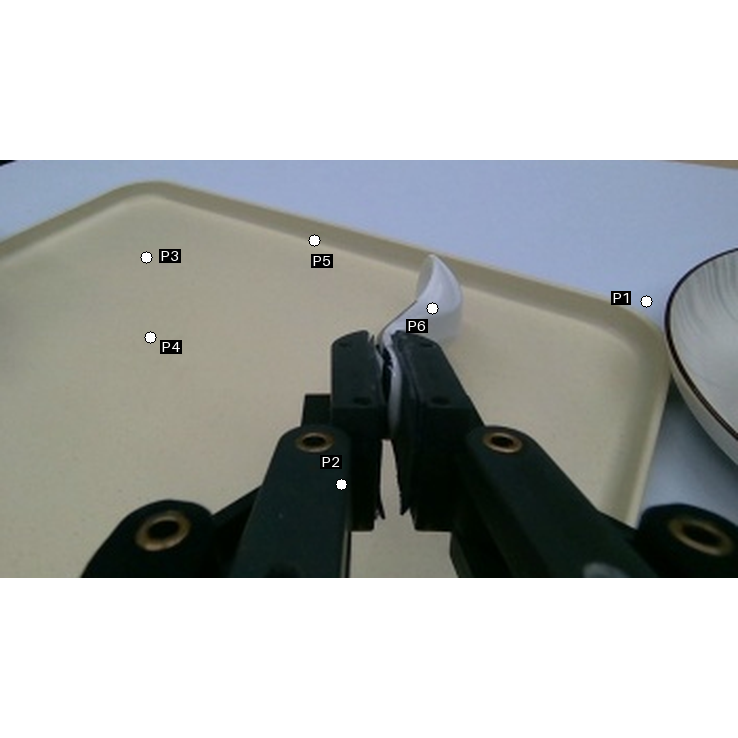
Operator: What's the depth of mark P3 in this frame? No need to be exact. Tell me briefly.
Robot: 283 millimetres.
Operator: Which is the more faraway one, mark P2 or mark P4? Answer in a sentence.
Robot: Mark P4, it's more distant.
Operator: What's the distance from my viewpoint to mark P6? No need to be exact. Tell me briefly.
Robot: Looks like 175 millimetres.
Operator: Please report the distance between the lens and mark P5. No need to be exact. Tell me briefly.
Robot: Estimated at 285 millimetres.
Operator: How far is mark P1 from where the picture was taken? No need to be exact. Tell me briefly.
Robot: 242 millimetres from the camera.
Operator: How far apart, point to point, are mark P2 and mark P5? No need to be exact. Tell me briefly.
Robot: Close to 244 millimetres.
